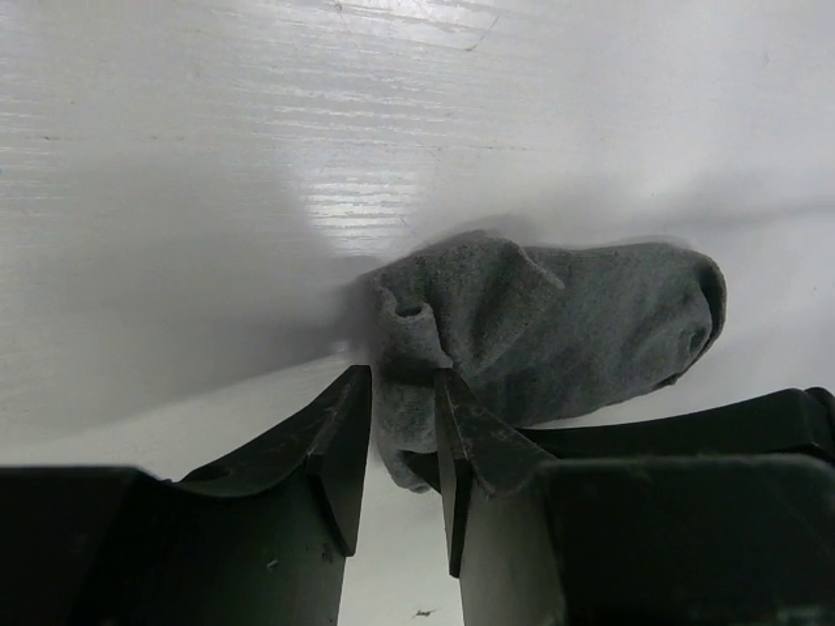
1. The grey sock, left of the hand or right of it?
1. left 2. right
2
